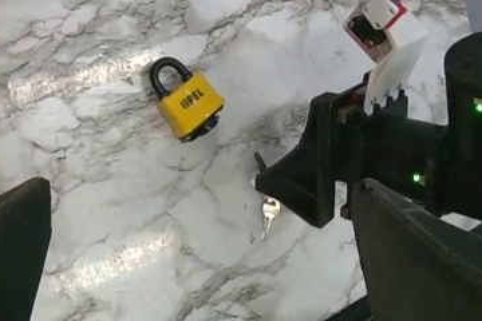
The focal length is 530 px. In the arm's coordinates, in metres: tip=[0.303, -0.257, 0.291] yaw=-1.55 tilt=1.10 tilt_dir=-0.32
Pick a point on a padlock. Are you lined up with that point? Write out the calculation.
Padlock: pixel (192, 107)
Spot straight below the gripper: (10, 191)
Error right in the image ≈ 0.132 m
Error up in the image ≈ 0.068 m
Image right, in the arm's axes = (cos(yaw), sin(yaw)) = (cos(-1.55), sin(-1.55)) = (0.021, -1.000)
Image up, in the arm's axes = (-sin(yaw), cos(yaw)) = (1.000, 0.021)
Move = error right × image right + error up × image up = 0.132 × (0.021, -1.000) + 0.068 × (1.000, 0.021) = (0.071, -0.131) m
Goal = tip + move = (0.303, -0.257) + (0.071, -0.131) = (0.374, -0.388) m
Length of the move = √(0.071² + (-0.131)²) = 0.149 m
Lined up (within 0.02 m)? 0.149 ≥ 0.02, so no
